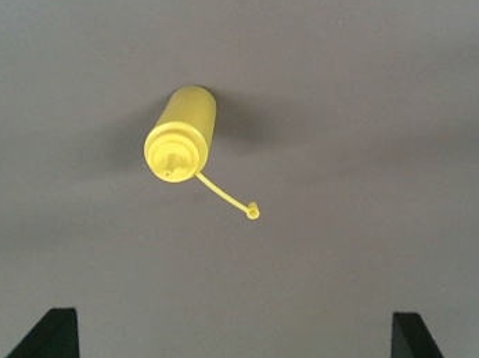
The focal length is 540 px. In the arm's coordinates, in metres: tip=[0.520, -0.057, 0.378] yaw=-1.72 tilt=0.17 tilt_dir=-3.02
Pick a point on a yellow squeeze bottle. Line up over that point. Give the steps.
Yellow squeeze bottle: at (177, 144)
Spot straight below the gripper: (241, 85)
Error right in the image ≈ -0.046 m
Error up in the image ≈ -0.012 m
Image right, in the arm's axes = (cos(yaw), sin(yaw)) = (cos(-1.72), sin(-1.72)) = (-0.149, -0.989)
Image up, in the arm's axes = (-sin(yaw), cos(yaw)) = (0.989, -0.149)
Move = error right * image right + error up * image up = -0.046 * (-0.149, -0.989) + (-0.012) * (0.989, -0.149) = (-0.005, 0.047) m
Goal = tip + move = (0.520, -0.057) + (-0.005, 0.047) = (0.515, -0.010) m
Distance to move = sqrt((-0.005)^2 + 0.047^2) = 0.047 m
Lined up before the move (within 0.02 m)? 0.047 >= 0.02, so no
